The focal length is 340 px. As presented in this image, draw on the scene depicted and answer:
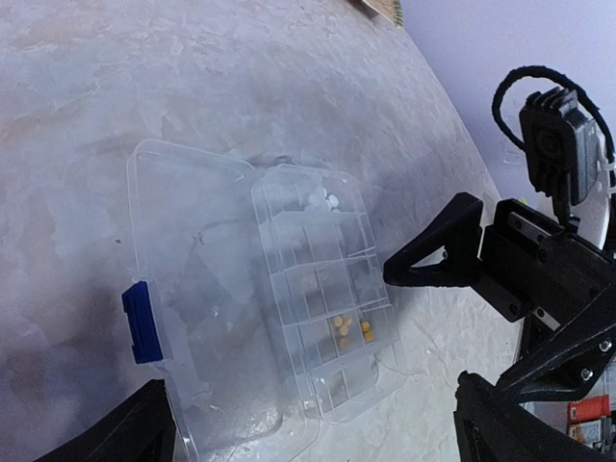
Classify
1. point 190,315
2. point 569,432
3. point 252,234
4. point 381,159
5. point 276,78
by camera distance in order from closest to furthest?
point 190,315 → point 252,234 → point 276,78 → point 381,159 → point 569,432

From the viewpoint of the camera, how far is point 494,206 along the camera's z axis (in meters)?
0.490

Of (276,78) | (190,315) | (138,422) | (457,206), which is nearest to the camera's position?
(138,422)

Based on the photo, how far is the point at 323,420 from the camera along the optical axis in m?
0.153

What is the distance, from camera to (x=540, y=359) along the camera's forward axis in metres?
0.108

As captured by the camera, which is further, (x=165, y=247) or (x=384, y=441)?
(x=384, y=441)

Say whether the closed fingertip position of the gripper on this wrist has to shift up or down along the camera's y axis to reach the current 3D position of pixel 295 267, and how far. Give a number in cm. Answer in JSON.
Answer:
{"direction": "up", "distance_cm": 3.2}

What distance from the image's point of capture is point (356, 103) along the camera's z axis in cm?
28.4

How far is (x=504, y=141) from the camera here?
0.574 m

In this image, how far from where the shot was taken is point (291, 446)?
0.136 m

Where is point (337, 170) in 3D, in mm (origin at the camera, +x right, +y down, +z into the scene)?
(19, -41, 228)

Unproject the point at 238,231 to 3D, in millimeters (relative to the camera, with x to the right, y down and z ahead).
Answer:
(-34, 0, 159)

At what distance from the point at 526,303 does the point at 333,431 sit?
0.134 meters

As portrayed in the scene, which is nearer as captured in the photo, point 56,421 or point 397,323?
point 56,421

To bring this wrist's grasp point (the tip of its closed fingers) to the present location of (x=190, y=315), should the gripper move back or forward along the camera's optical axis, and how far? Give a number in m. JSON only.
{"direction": "forward", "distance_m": 0.035}

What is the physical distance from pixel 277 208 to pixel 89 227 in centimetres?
9.7

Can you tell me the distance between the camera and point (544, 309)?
0.163 meters

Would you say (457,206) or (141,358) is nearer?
(141,358)

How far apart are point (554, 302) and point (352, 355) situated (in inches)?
4.75

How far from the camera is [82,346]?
9.7cm

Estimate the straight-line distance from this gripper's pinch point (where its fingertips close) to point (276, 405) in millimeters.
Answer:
55

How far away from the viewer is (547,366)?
107 millimetres

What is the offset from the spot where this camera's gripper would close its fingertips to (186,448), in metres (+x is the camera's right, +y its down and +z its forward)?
(-0.048, 0.032, 0.012)

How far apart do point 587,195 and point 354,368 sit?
162 millimetres

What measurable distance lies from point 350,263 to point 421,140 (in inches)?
8.66

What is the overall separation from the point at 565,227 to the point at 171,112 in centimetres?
22.3

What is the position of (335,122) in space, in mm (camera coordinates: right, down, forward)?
(20, -82, 248)
